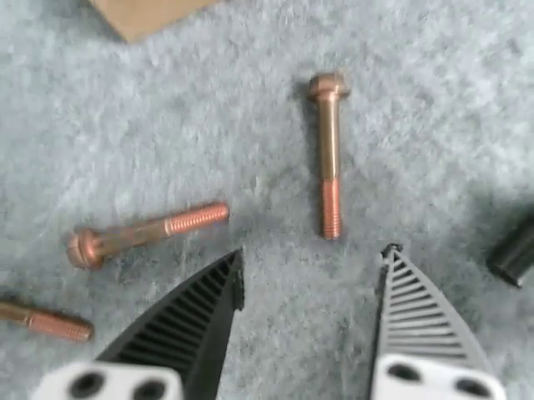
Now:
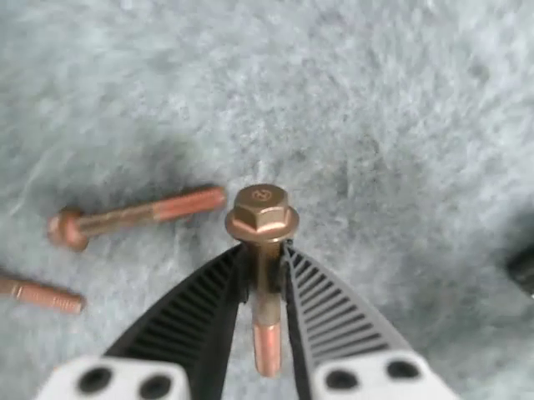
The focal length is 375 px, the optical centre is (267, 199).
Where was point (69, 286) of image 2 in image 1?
[79, 314]
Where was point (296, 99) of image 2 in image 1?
[284, 124]
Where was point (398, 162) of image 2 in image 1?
[373, 172]
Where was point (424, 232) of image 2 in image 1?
[406, 234]
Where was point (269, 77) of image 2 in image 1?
[262, 109]
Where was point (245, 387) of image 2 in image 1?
out of view
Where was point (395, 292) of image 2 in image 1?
hidden
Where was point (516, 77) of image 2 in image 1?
[455, 98]
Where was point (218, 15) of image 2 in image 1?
[218, 68]
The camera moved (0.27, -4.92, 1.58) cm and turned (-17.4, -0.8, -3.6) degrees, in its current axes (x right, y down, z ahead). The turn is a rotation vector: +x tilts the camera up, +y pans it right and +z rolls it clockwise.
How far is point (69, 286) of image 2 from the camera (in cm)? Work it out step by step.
In image 1: (79, 314)
Lens distortion: small
With the camera's turn undone = (79, 314) rotated by (17.4, 0.8, 3.6) degrees = (90, 185)
Disparity in y = 185 - 286 = -101 px
Pixels from centre = 185 - 199 = -14 px
Depth = (focal length · move down - pixels from centre · move ahead) / disparity = (375 · (-4.92) - (-14) · 1.58) / (-101) = (-1845 - (-22.12)) / (-101) = -1822.88 / (-101) = 18.0 cm
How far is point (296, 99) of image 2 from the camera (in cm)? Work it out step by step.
In image 1: (284, 124)
Lens distortion: small
With the camera's turn undone = (284, 124) rotated by (17.4, 0.8, 3.6) degrees = (301, -5)
Disparity in y = -5 - 99 = -104 px
Pixels from centre = -5 - 199 = -204 px
Depth = (focal length · move down - pixels from centre · move ahead) / disparity = (375 · (-4.92) - (-204) · 1.58) / (-104) = (-1845 - (-322.32)) / (-104) = -1522.68 / (-104) = 14.6 cm
